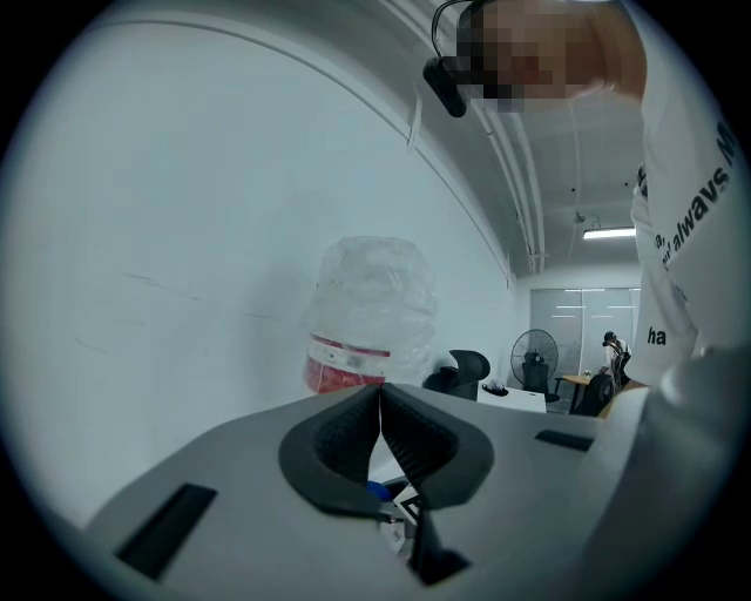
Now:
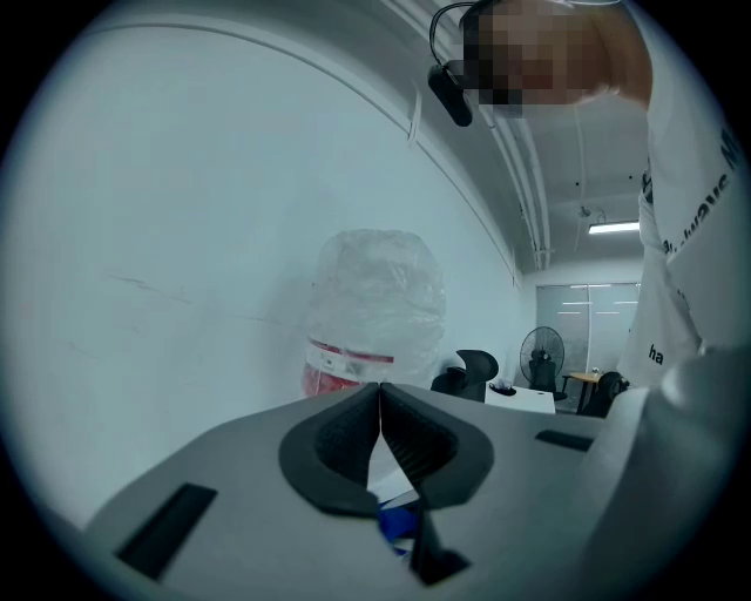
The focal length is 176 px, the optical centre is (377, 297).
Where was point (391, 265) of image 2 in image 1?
[388, 270]
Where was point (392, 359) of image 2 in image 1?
[388, 354]
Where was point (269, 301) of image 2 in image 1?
[272, 299]
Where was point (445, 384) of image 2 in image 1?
[438, 382]
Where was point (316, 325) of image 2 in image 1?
[319, 323]
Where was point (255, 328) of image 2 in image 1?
[259, 325]
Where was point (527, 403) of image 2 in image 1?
[520, 403]
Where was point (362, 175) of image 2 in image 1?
[361, 181]
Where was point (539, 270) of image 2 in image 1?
[533, 274]
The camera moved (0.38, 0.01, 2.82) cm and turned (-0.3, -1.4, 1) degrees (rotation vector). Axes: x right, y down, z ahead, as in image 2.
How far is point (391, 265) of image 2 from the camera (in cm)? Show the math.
In image 1: (388, 270)
Lens distortion: small
With the camera's turn undone = (388, 270) rotated by (0.3, 1.4, -1) degrees = (392, 269)
Disparity in y = 269 − 265 = 4 px, too small to triangulate
Estimated depth ≈ 22.9 cm
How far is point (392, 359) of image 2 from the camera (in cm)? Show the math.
In image 1: (388, 354)
Lens distortion: small
With the camera's turn undone = (388, 354) rotated by (0.3, 1.4, -1) degrees = (393, 353)
Disparity in y = 353 − 359 = -6 px, too small to triangulate
Estimated depth ≈ 22.9 cm
